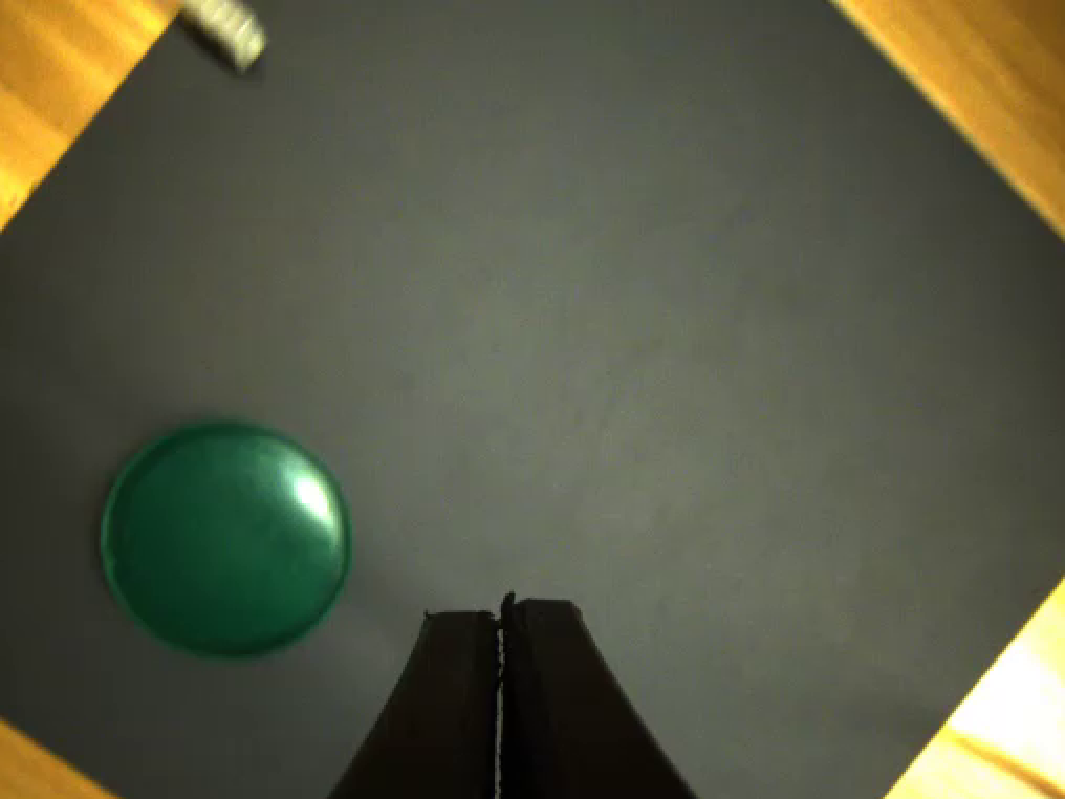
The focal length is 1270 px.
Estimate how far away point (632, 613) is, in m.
0.419
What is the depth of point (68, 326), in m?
0.395
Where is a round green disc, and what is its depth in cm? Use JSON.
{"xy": [225, 537], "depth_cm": 40.3}
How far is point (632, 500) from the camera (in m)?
0.417
